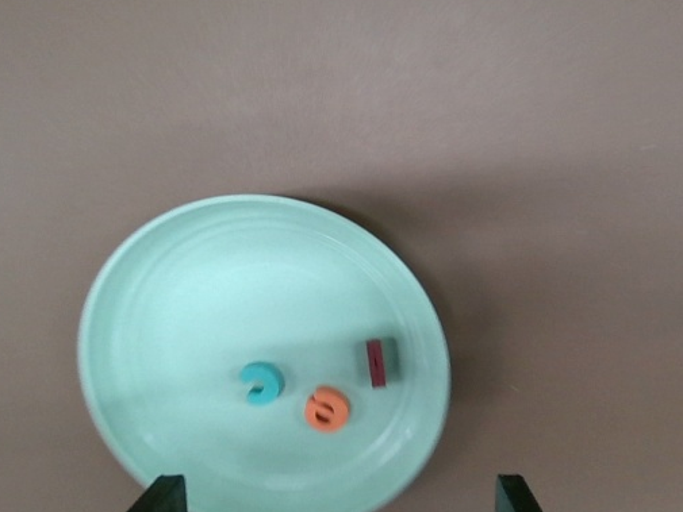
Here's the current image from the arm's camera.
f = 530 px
1. Looking at this frame, should the TCP go left to align with the green plate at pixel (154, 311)? (yes/no)
yes
2. find the forward offset of the green plate from the fingertips along the gripper's axis
Report lengths in inches. Just the number.
4.9
